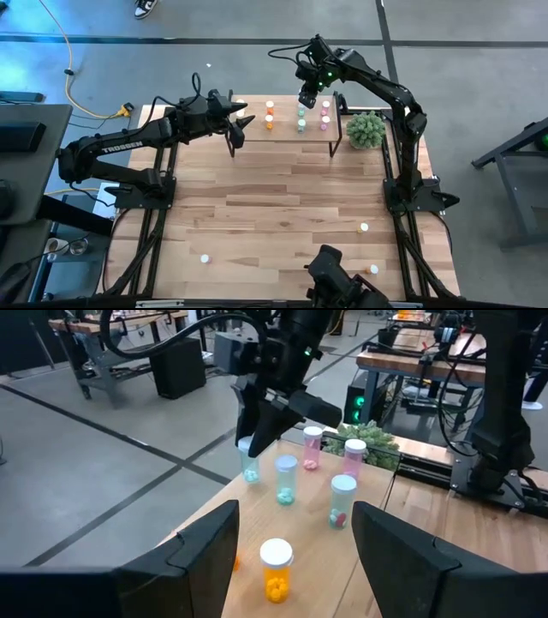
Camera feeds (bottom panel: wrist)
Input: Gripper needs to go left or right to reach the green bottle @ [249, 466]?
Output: Left.
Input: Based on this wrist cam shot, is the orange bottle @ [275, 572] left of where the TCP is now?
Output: Yep.
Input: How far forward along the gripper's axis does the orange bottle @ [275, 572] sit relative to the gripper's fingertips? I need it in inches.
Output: Approx. 3.4 in.
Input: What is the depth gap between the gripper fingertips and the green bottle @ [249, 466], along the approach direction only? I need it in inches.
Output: Approx. 10.0 in.
